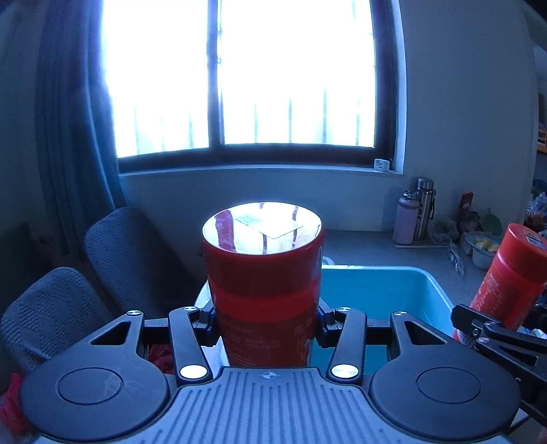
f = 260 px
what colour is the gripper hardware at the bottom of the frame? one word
Black
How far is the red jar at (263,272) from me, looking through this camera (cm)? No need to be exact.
Measured from the camera, the red jar at (263,272) is 8 cm away.
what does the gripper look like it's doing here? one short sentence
It seems to be holding a red cylindrical object over a blue-lined box or tray.
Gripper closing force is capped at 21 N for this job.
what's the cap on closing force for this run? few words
21 N
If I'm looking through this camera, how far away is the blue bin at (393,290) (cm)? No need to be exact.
Relative to the camera, the blue bin at (393,290) sits at a depth of 40 cm.
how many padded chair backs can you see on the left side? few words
Two chair backs
